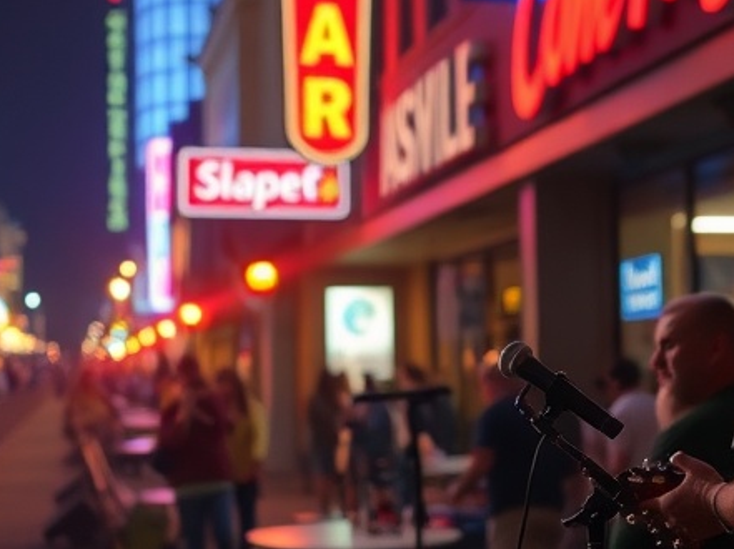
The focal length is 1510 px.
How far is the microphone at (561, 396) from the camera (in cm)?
288.1
